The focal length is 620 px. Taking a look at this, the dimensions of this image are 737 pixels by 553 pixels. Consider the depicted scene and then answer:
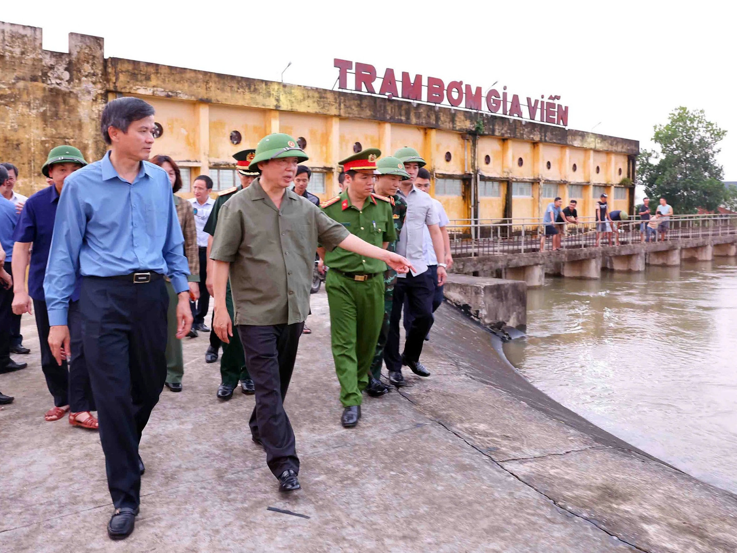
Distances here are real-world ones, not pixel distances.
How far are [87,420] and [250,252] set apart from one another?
65.3 inches

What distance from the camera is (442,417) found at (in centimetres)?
436

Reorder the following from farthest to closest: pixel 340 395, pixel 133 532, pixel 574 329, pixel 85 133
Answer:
1. pixel 85 133
2. pixel 574 329
3. pixel 340 395
4. pixel 133 532

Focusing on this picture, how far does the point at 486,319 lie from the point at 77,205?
8.12 m

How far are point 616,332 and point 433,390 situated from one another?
7348 mm

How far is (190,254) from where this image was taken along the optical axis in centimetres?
499

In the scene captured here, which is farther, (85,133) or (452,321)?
(85,133)

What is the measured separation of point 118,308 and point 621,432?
503cm

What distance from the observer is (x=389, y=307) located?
4.89 metres

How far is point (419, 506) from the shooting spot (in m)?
2.99

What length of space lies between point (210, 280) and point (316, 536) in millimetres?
2031

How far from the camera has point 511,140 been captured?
26.1 m

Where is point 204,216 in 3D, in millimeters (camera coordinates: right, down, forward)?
(-1858, -679, 7043)

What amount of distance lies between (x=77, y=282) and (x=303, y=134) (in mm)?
17012

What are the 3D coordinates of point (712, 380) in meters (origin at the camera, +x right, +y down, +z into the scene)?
(4.37, 1.33, 7.94)

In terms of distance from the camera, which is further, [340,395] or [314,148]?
[314,148]

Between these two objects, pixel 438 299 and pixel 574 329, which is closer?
pixel 438 299

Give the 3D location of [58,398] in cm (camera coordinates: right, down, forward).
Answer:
(-210, 82, 420)

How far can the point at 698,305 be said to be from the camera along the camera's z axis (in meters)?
14.8

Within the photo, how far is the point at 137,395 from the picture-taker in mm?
2865

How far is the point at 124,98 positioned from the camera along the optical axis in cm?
267

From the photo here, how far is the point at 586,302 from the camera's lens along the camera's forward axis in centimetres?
1567

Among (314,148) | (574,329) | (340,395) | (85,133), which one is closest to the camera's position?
(340,395)
